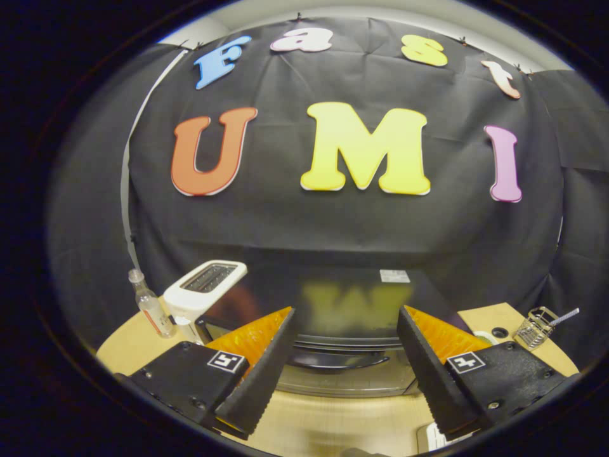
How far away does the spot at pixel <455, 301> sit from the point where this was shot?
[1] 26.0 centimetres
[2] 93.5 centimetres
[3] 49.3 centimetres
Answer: 3
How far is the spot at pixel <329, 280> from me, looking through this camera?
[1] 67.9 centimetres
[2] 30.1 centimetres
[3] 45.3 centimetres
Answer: 2
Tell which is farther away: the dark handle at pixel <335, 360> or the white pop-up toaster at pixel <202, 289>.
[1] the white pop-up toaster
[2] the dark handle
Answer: 1
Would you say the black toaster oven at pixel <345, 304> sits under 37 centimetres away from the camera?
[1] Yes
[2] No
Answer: 1
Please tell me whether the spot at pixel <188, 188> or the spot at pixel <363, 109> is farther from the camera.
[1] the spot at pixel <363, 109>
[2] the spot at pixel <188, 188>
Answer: 2
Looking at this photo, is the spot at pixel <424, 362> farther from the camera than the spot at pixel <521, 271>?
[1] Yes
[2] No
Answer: 2
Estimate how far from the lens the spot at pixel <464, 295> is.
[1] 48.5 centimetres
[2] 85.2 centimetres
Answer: 1
